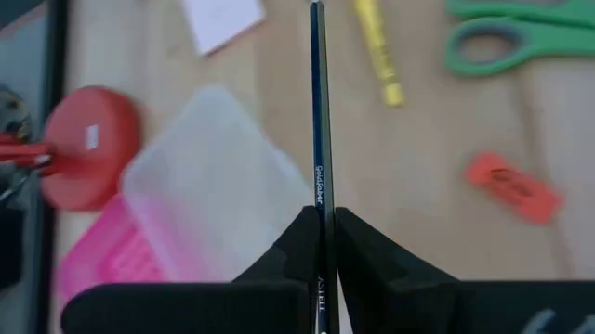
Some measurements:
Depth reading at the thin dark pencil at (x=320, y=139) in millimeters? 117
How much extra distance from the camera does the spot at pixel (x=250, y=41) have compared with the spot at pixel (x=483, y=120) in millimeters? 89
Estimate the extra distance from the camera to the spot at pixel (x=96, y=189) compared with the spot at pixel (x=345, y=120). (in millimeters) 75
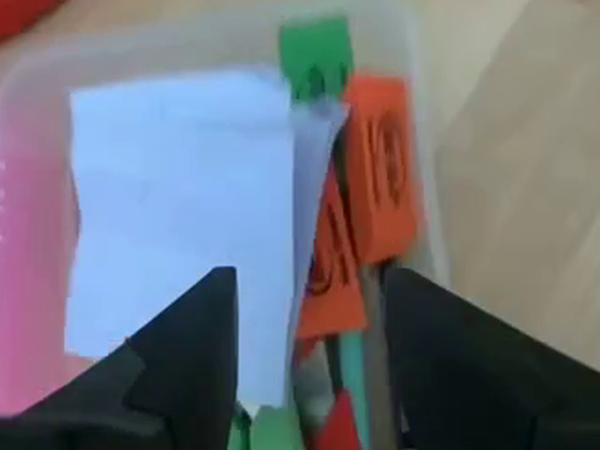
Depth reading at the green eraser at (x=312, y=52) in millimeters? 163
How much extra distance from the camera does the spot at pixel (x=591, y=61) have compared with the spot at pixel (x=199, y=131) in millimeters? 28
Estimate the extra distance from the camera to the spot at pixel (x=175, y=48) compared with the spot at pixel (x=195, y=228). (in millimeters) 27
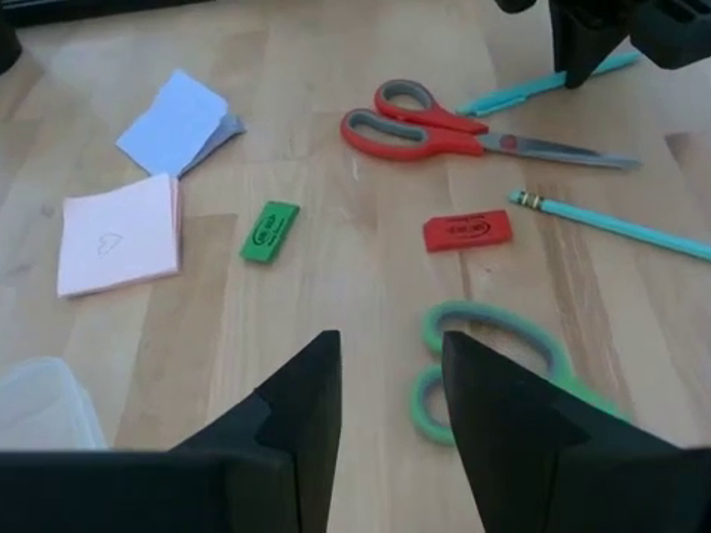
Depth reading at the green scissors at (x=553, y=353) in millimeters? 232
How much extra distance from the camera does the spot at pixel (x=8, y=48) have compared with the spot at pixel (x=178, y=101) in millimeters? 92
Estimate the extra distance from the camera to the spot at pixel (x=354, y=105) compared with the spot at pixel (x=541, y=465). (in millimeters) 301
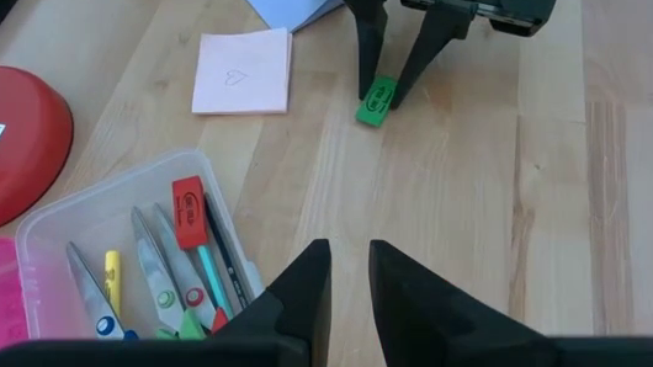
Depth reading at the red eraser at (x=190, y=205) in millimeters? 267
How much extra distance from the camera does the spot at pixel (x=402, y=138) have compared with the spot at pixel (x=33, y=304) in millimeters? 70
